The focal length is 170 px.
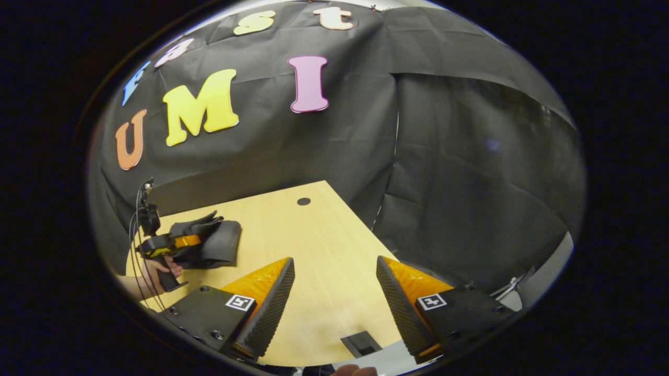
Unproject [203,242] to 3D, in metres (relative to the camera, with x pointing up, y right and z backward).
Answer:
(-0.164, -0.379, -0.351)

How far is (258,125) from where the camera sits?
1.727 feet

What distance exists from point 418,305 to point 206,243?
20.32 inches

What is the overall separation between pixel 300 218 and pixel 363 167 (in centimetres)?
43.4

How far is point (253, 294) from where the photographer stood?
0.08 m

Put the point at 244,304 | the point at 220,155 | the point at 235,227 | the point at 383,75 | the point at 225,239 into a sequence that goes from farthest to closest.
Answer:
the point at 383,75 > the point at 220,155 > the point at 235,227 > the point at 225,239 > the point at 244,304

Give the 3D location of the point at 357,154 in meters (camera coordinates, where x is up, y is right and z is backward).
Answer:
(0.201, 0.105, -0.764)

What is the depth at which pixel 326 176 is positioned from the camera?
78.2 cm

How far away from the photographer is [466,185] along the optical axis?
0.56 metres

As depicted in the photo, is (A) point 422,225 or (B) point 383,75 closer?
(B) point 383,75

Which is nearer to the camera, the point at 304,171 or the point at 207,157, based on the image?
the point at 207,157

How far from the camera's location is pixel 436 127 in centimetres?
57.3

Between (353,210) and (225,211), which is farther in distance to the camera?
(353,210)

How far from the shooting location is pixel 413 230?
89.2cm

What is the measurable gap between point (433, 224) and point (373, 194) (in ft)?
1.27

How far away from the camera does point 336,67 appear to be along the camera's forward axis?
0.50 meters

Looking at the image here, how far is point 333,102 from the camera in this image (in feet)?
1.96

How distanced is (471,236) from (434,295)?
2.676 feet

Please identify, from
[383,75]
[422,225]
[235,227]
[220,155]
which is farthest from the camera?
[422,225]

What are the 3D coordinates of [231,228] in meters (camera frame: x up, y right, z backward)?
(-0.128, -0.318, -0.437)

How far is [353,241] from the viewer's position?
1.406 feet

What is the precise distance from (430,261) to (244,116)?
126.6 centimetres

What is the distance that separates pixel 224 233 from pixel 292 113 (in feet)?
1.74
